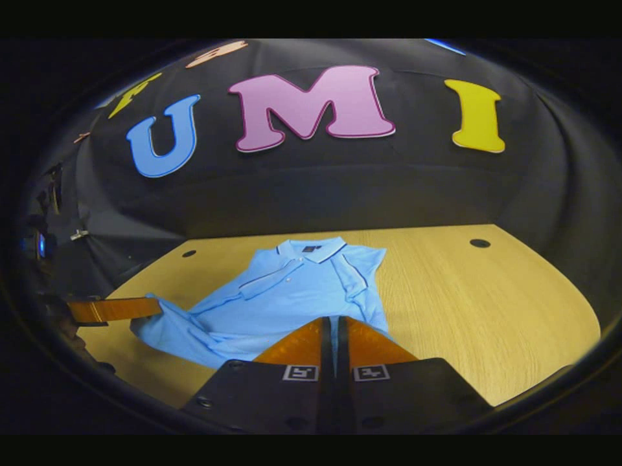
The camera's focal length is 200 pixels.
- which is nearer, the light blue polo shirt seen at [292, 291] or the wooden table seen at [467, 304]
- the wooden table
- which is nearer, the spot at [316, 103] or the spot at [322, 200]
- the spot at [316, 103]
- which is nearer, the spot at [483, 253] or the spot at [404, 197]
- the spot at [483, 253]
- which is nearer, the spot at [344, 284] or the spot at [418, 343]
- the spot at [418, 343]
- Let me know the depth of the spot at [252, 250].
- about 22.6 inches
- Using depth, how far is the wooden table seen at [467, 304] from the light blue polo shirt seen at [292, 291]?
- about 12.8 inches
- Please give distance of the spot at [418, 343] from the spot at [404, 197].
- about 17.4 inches
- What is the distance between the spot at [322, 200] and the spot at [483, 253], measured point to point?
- about 18.8 inches
